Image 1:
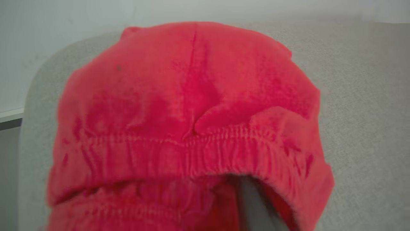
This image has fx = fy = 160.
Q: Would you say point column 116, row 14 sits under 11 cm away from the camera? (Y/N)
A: N
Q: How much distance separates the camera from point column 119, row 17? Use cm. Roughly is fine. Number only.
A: 26
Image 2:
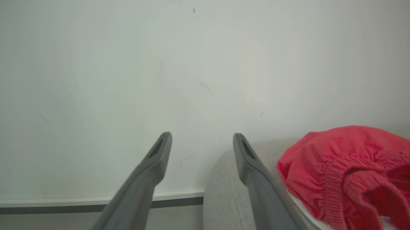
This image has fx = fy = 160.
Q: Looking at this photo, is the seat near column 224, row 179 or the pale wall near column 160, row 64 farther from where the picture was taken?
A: pale wall
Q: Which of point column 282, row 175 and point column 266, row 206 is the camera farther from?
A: point column 282, row 175
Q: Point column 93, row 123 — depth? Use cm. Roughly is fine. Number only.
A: 41
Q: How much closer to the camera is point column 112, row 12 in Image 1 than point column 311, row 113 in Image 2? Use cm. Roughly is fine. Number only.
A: 20
